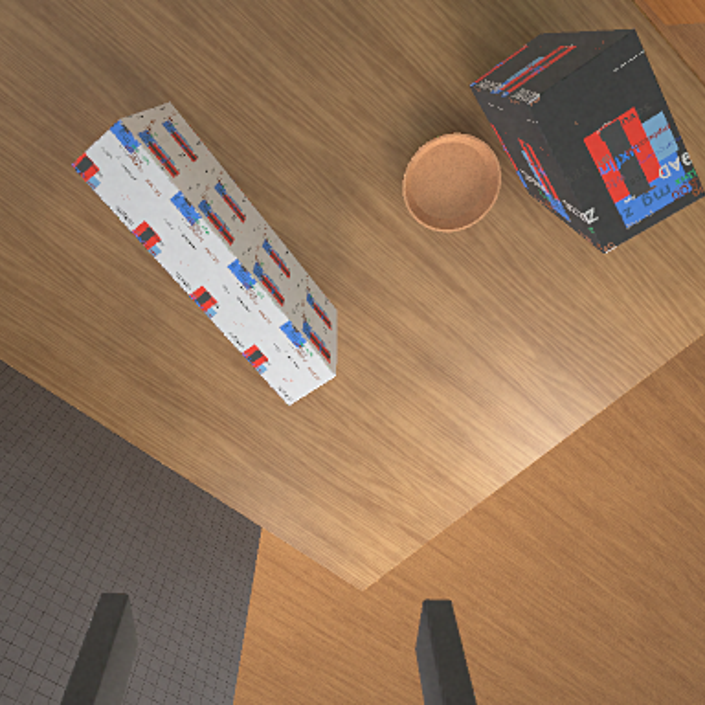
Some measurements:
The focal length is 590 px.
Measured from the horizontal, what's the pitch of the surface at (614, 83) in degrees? 0°
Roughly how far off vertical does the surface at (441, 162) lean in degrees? 90°
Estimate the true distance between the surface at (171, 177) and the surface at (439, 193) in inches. 8.3 in
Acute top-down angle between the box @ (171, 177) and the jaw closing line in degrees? 52°
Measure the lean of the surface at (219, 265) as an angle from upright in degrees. 90°
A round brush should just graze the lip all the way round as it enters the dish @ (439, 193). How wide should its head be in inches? 2.7 in
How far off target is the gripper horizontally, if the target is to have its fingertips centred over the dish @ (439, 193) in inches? 4.0 in
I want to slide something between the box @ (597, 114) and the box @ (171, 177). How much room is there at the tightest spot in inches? 6.9 in
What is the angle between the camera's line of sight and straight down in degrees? 28°
